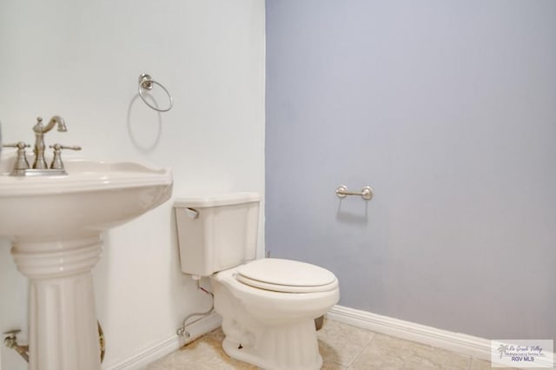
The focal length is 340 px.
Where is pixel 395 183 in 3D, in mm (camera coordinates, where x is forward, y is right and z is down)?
(1616, 565, -6)

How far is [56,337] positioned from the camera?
887 mm

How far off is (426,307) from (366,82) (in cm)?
111

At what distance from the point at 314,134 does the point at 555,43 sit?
106cm

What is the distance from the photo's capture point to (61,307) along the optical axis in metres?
0.89

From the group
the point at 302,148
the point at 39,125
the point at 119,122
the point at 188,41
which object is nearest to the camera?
the point at 39,125

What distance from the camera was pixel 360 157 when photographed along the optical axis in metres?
1.71

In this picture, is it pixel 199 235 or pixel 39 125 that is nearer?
pixel 39 125

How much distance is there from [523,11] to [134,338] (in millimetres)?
2009

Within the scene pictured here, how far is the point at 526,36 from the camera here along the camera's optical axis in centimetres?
132

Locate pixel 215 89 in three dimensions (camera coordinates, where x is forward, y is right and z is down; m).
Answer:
(1.68, -0.31, -0.47)

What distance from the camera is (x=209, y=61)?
5.39ft

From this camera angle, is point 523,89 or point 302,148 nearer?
point 523,89

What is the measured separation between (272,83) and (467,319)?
1558mm

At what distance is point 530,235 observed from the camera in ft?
4.39

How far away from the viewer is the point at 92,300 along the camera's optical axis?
97cm

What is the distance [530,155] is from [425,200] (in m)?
0.43

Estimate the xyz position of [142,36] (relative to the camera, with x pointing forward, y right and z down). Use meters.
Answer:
(1.35, -0.54, -0.59)

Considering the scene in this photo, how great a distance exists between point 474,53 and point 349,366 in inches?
55.5

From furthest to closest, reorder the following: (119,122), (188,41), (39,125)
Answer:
(188,41) → (119,122) → (39,125)

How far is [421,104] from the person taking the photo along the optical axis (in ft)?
5.07

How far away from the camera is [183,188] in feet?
4.98
